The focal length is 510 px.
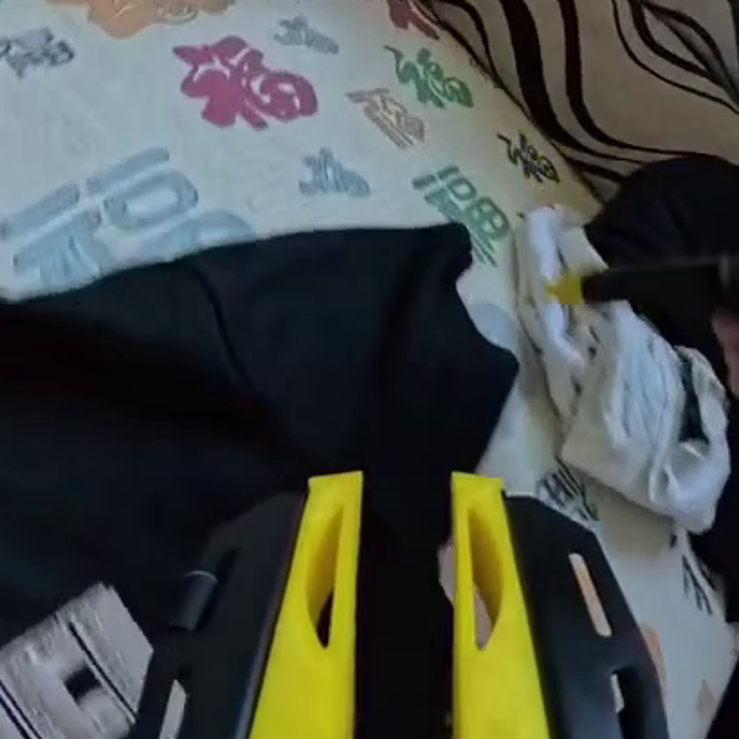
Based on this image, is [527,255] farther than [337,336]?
Yes

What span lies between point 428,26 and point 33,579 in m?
0.95

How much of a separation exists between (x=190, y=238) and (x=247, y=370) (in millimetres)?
135

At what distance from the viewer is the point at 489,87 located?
78.1cm

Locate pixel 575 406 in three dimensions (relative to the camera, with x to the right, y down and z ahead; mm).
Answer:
(210, 33, 489)

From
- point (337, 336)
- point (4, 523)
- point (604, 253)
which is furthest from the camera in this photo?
point (604, 253)

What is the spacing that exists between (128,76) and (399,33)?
18.03 inches

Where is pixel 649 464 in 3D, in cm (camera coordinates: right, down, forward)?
(29.1, 9.0, 46.9)

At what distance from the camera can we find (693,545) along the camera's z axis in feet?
1.86

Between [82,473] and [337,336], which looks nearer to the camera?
[82,473]

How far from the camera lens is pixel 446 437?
0.43 metres

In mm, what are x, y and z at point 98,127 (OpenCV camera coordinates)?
(-252, -235, 418)

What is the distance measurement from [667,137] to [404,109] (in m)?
0.42

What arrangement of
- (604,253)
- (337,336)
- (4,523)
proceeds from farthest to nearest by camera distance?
(604,253) → (337,336) → (4,523)

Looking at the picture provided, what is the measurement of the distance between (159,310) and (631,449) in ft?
1.46

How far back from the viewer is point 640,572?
499mm

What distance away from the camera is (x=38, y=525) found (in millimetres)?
277

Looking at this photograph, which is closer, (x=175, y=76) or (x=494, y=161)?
(x=175, y=76)

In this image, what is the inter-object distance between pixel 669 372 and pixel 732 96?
523 mm

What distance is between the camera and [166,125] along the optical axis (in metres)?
0.45

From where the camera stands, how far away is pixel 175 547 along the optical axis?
310 millimetres

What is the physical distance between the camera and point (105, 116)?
0.43m

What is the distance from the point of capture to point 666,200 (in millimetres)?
578
